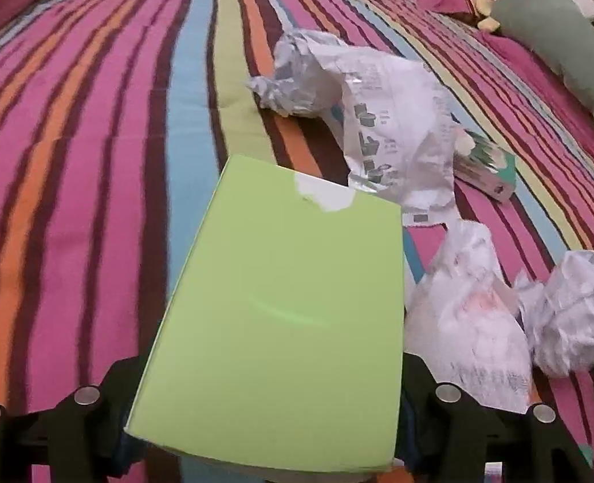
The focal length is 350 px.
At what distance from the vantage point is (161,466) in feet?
0.35

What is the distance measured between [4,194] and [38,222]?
4.2 centimetres

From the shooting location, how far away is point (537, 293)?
0.566 feet

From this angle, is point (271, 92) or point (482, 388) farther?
point (271, 92)

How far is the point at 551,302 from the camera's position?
0.16 meters

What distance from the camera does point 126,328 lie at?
138 mm

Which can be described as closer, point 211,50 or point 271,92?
point 271,92

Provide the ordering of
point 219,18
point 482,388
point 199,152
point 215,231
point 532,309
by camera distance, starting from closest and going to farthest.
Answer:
point 215,231 → point 482,388 → point 532,309 → point 199,152 → point 219,18

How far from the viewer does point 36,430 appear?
0.06 metres

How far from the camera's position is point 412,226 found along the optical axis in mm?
212

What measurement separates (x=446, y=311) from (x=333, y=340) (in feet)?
0.26

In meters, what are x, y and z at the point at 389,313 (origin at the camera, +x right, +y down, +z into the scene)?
(0.024, 0.018, 0.086)

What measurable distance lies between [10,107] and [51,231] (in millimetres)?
160

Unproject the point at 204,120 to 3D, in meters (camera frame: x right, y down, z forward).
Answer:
(-0.064, -0.085, 0.231)

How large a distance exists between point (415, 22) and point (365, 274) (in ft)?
2.25

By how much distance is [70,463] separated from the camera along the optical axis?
0.05 m

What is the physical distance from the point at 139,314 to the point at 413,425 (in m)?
0.12

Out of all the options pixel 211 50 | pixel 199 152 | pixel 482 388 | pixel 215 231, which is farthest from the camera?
pixel 211 50

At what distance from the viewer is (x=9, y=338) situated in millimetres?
118

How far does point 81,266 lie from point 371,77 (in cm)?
18.9

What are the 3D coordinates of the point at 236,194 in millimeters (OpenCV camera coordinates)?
(-17, -13, 97)

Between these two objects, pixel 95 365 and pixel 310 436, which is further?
pixel 95 365

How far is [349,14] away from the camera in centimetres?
48.5
